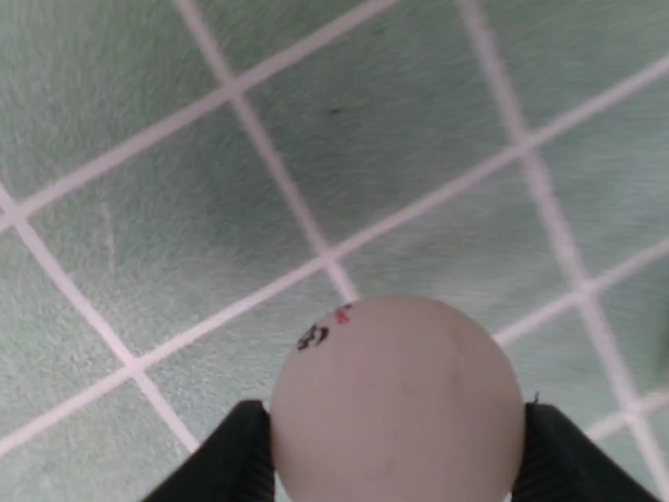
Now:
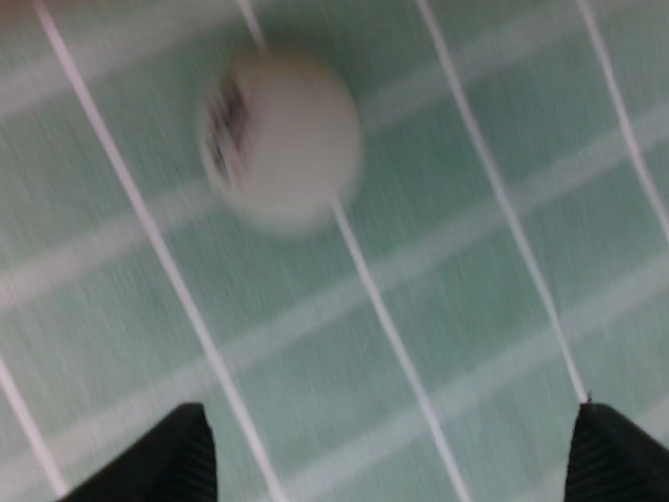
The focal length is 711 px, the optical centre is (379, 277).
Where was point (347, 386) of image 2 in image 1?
out of view
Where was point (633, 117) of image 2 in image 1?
out of view
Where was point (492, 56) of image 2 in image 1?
out of view
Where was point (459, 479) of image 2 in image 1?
out of view
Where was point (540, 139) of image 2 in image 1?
out of view
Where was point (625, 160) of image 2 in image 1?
out of view
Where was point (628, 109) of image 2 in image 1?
out of view
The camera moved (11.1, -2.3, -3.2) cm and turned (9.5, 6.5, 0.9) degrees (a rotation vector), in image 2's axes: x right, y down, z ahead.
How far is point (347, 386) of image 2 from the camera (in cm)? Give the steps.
Same point in image 1: out of view, so can't triangulate
Estimated depth ≈ 19.3 cm
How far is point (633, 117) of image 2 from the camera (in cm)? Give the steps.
Same point in image 1: out of view, so can't triangulate
Estimated depth ≈ 20.9 cm
